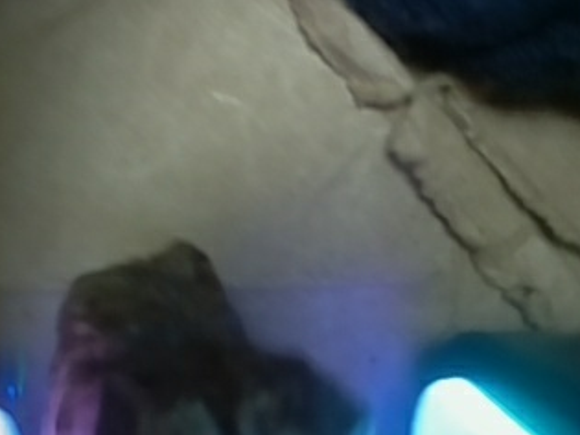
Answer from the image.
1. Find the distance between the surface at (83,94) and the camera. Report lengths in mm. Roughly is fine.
~65 mm
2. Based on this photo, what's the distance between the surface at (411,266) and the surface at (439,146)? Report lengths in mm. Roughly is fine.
~14 mm
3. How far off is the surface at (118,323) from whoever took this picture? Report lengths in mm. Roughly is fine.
~70 mm
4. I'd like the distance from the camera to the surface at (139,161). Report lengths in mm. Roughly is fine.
~66 mm
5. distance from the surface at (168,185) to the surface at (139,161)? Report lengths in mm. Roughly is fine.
~4 mm
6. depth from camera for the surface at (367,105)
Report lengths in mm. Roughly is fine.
~69 mm
